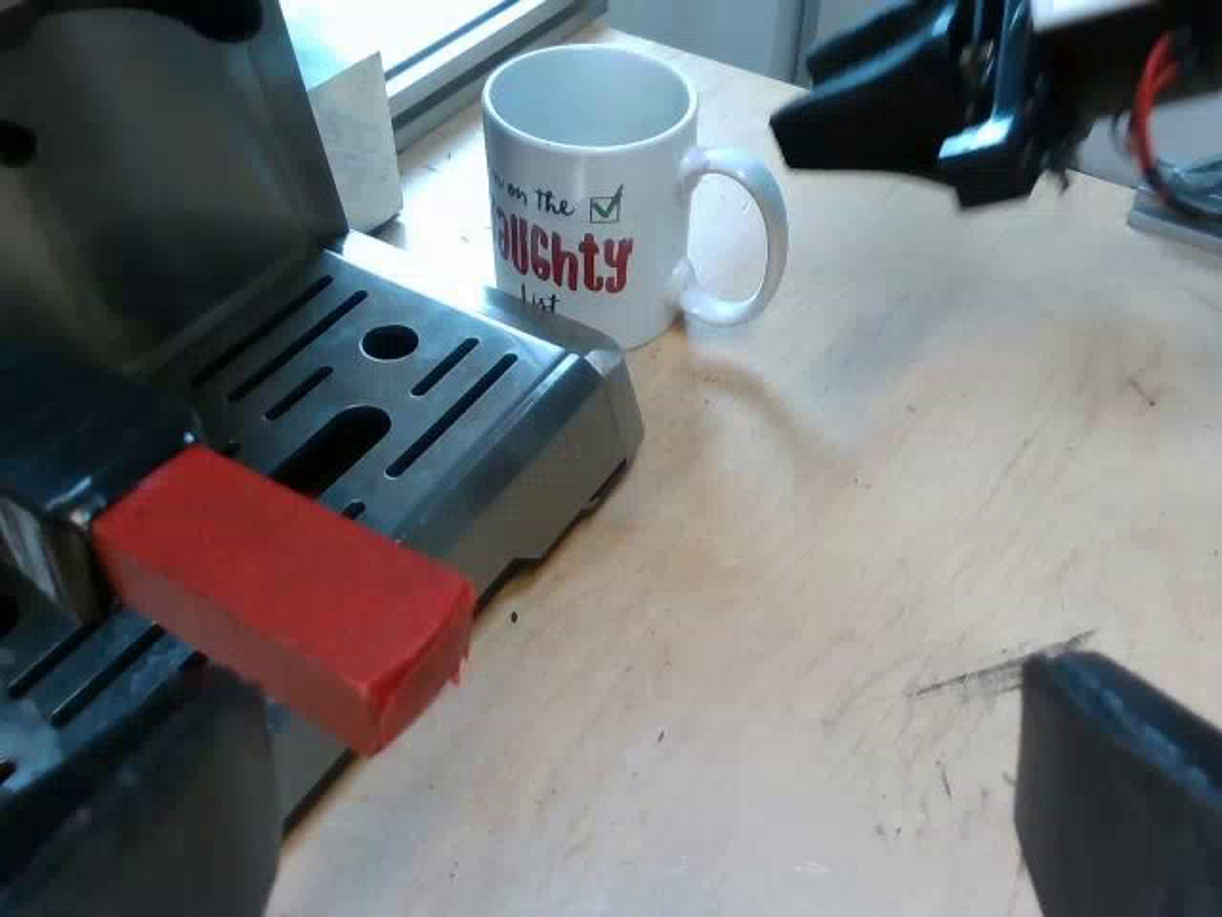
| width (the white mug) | 10.9 centimeters. |
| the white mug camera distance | 41.7 centimeters. |
